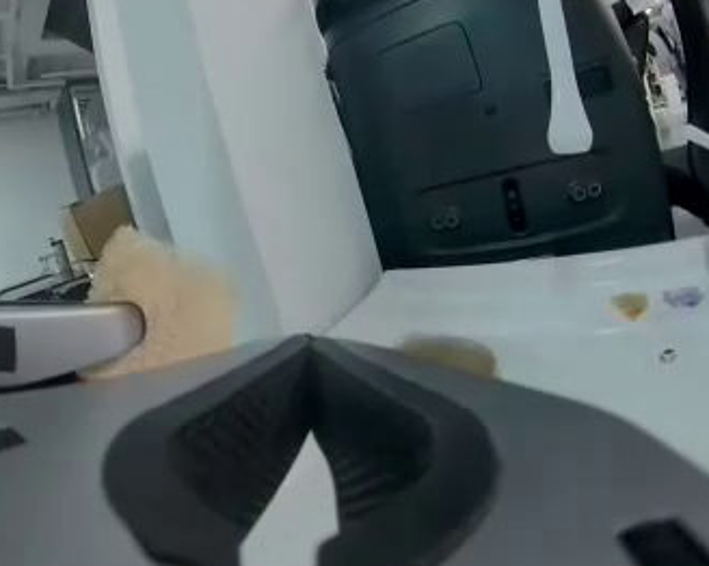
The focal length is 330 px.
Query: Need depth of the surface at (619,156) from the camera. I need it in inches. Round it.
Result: It's 16in away.
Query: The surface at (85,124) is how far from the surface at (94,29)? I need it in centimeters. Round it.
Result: My estimate is 88cm.
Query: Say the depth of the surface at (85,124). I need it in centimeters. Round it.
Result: I'd say 140cm.
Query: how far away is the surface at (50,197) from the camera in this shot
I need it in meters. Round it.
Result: That's 2.18m.
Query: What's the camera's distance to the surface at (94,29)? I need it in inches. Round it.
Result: About 30in from the camera.
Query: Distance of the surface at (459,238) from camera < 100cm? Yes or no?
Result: yes
